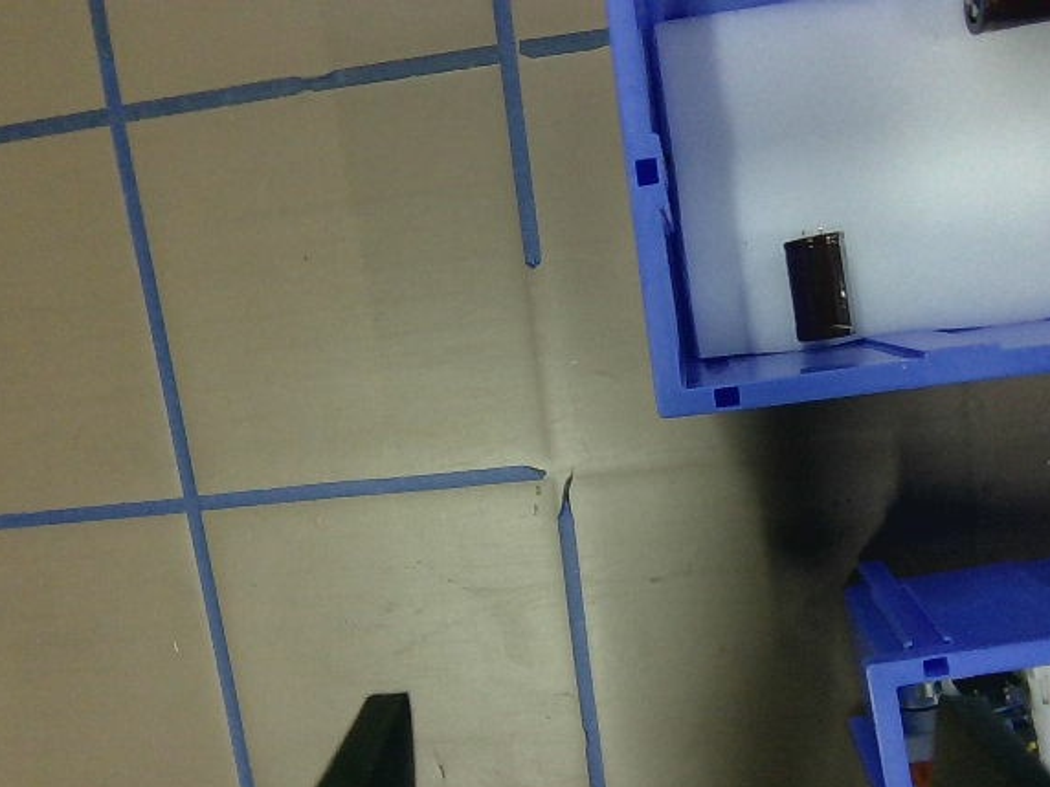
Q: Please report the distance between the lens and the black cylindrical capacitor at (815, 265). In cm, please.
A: 43.4
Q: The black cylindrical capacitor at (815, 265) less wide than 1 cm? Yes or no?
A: no
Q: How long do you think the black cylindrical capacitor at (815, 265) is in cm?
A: 5.2
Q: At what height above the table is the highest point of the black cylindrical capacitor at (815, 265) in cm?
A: 4.1
